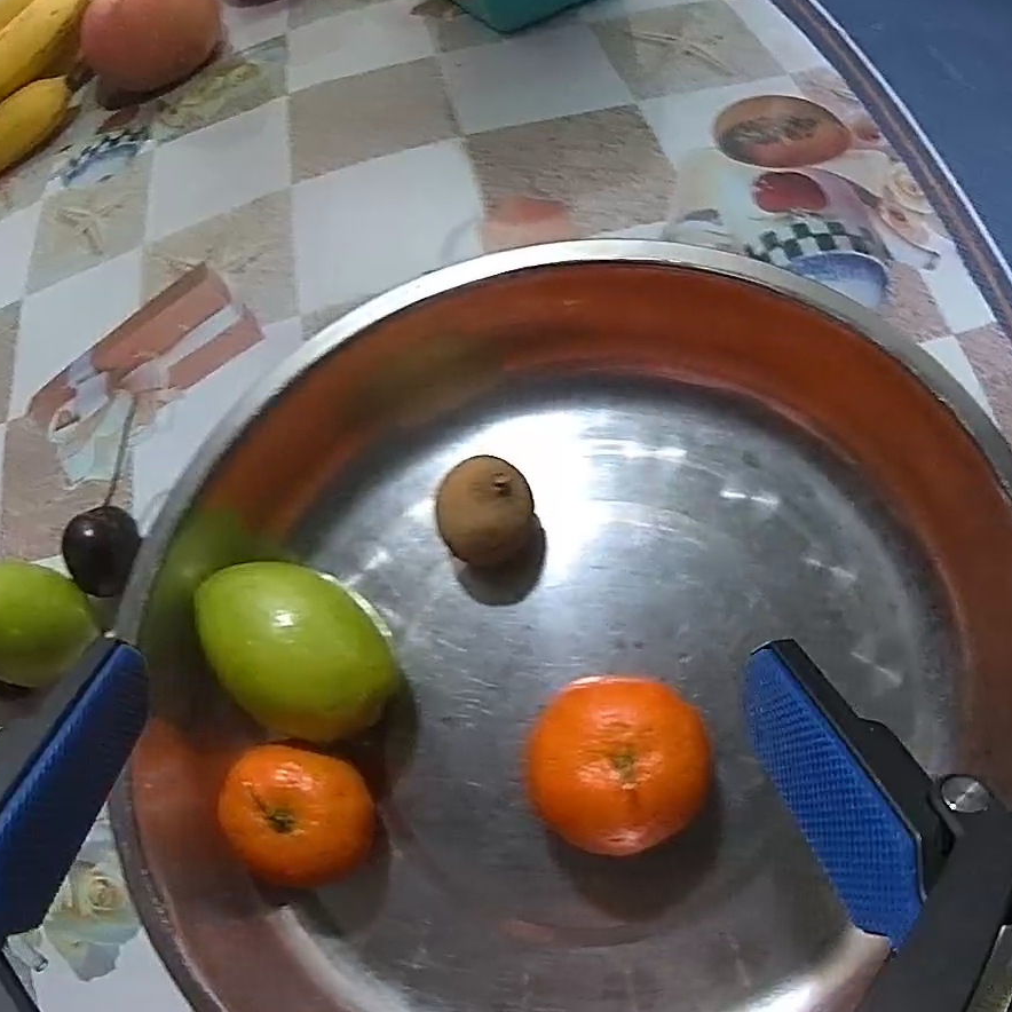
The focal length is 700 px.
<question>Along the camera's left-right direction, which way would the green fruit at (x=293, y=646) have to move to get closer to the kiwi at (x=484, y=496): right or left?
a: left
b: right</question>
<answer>b</answer>
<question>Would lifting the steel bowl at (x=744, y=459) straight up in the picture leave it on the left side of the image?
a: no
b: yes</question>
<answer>a</answer>
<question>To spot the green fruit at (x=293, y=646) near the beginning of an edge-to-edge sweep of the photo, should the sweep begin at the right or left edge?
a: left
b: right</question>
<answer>a</answer>
